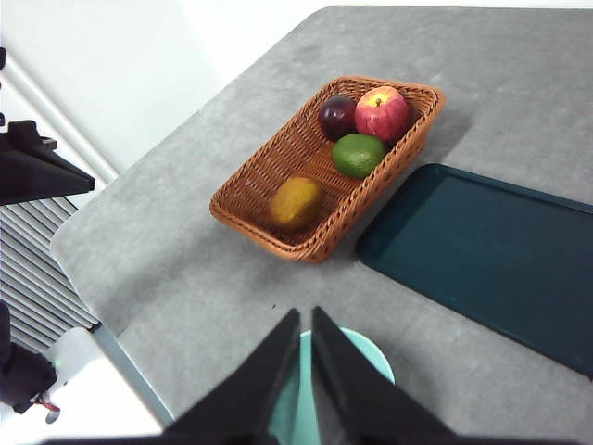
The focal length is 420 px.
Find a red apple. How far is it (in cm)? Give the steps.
Location: (382, 115)
Opposite edges: (374, 135), (394, 89)
Size in pixels = sqrt((394 - 374)**2 + (135 - 89)**2) = 50 px
Physical size ~ 6.5 cm
Depth = focal length * physical size / size in pixels = 420 * 6.5 / 50 = 54.6 cm
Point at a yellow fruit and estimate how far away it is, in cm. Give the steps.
Location: (295, 204)
Opposite edges: (281, 227), (311, 180)
Size in pixels = sqrt((311 - 281)**2 + (227 - 180)**2) = 56 px
Physical size ~ 6.9 cm
Depth = focal length * physical size / size in pixels = 420 * 6.9 / 56 = 51.8 cm
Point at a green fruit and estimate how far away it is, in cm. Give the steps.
Location: (357, 153)
Opposite edges: (340, 170), (372, 136)
Size in pixels = sqrt((372 - 340)**2 + (170 - 136)**2) = 47 px
Physical size ~ 5.6 cm
Depth = focal length * physical size / size in pixels = 420 * 5.6 / 47 = 50.0 cm
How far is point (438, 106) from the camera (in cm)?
49.9
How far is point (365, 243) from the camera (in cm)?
48.1
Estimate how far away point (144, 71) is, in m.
1.377
